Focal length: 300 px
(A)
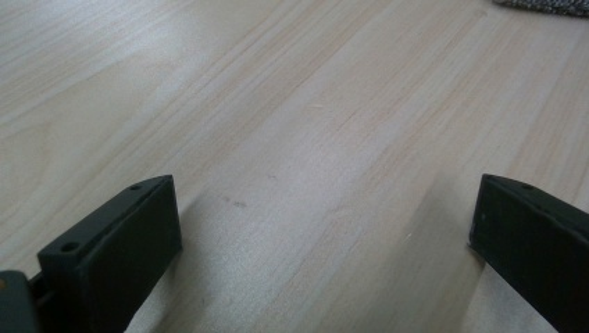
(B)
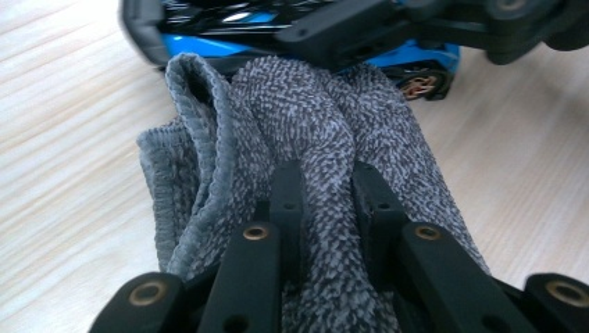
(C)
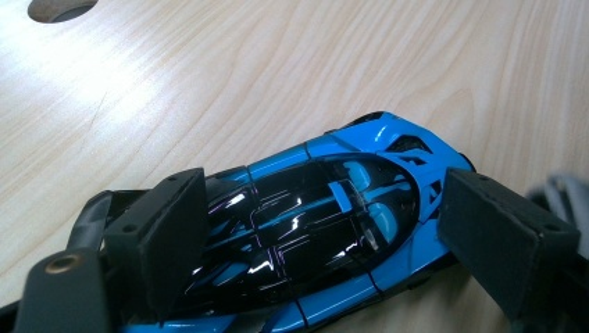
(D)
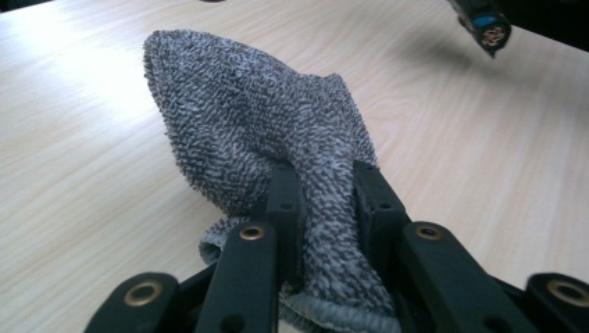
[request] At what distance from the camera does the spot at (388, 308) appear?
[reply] approximately 71 mm
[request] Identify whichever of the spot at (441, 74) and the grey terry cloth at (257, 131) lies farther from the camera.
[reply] the spot at (441, 74)
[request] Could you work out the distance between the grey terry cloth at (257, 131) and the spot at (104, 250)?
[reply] approximately 121 mm
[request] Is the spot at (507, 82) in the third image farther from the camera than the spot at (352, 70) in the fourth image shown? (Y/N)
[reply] N
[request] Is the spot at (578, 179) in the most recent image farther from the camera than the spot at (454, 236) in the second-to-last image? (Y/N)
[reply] Y
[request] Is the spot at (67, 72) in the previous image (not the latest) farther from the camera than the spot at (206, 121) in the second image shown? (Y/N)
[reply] Y
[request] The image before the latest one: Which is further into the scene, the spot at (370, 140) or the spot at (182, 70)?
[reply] the spot at (182, 70)
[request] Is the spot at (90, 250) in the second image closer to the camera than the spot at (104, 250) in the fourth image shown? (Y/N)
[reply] Y
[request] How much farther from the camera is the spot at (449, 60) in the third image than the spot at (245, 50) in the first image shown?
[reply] 41 mm
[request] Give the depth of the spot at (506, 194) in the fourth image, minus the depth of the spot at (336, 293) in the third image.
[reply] 133 mm
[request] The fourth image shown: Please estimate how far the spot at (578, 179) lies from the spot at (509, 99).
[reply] approximately 97 mm
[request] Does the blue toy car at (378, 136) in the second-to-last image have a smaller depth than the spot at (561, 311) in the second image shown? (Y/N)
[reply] N
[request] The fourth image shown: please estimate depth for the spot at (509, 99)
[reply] approximately 293 mm
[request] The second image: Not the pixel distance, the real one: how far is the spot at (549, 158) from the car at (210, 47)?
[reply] approximately 171 mm
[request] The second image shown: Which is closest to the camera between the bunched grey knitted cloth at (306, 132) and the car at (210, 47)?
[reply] the bunched grey knitted cloth
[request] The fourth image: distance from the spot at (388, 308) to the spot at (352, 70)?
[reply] approximately 261 mm
